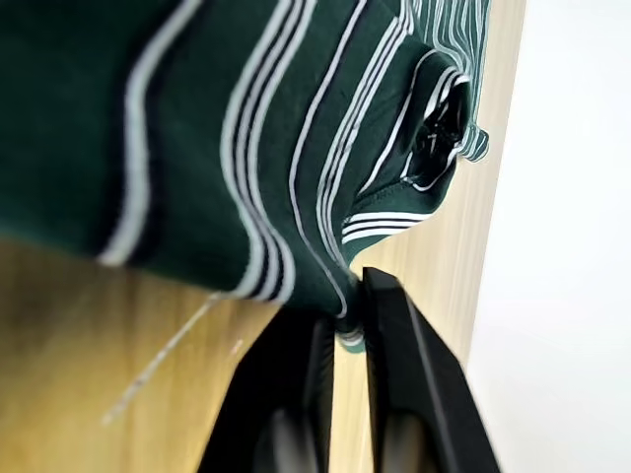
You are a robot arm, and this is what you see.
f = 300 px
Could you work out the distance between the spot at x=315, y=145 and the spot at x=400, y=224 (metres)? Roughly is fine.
around 0.08 metres
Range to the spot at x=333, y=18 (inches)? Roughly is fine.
around 4 inches
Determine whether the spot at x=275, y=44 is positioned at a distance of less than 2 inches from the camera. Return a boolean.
false
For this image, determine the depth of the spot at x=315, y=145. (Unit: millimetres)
around 107 millimetres
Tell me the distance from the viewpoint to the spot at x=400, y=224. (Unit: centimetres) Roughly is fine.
around 17 centimetres
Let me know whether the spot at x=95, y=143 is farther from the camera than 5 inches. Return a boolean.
false
